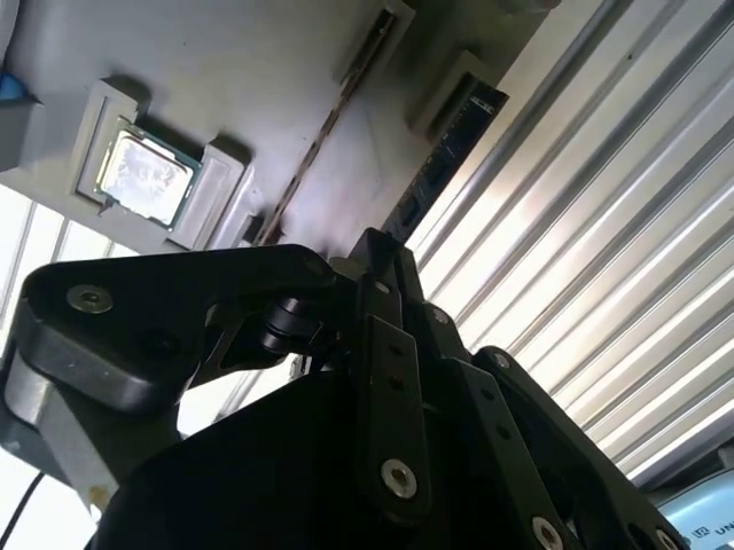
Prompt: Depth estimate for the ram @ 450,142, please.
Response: Around 0.139 metres.

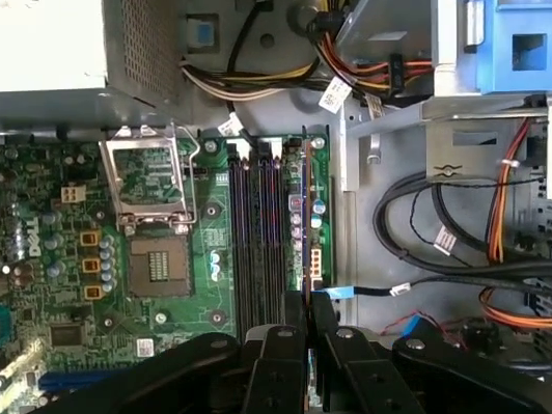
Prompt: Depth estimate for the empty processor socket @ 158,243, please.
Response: Around 0.278 metres.

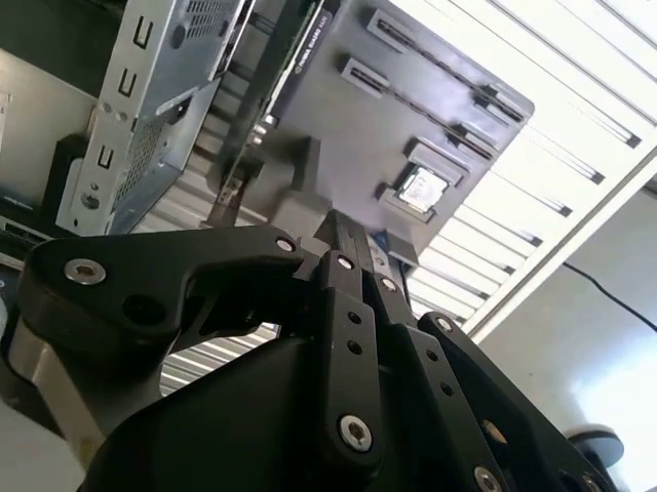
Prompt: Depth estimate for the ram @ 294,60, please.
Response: Around 0.249 metres.

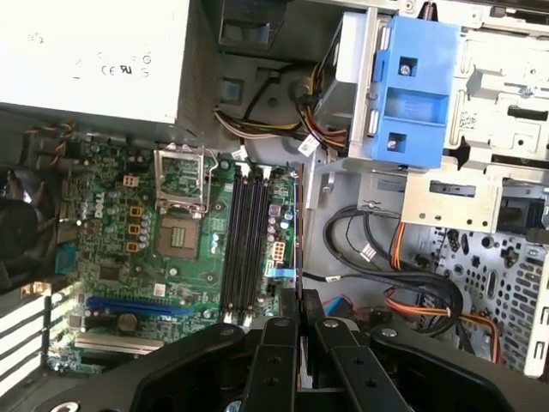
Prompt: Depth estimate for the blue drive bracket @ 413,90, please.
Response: Around 0.193 metres.

